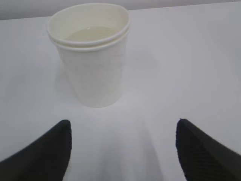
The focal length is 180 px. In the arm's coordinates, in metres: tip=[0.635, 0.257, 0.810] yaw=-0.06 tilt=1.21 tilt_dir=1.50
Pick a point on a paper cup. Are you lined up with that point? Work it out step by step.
Paper cup: at (90, 56)
Where the gripper would land if lowered vertically: (121, 167)
Error right in the picture ≈ -0.026 m
Error up in the picture ≈ 0.052 m
Picture right, in the arm's axes = (cos(yaw), sin(yaw)) = (cos(-0.06), sin(-0.06)) = (0.998, -0.060)
Picture up, in the arm's axes = (-sin(yaw), cos(yaw)) = (0.060, 0.998)
Move = error right * picture right + error up * picture up = -0.026 * (0.998, -0.060) + 0.052 * (0.060, 0.998) = (-0.023, 0.053) m
Goal = tip + move = (0.635, 0.257) + (-0.023, 0.053) = (0.612, 0.310) m
Length of the move = sqrt((-0.023)^2 + 0.053^2) = 0.058 m
Lined up (within 0.02 m)? 0.058 >= 0.02, so no
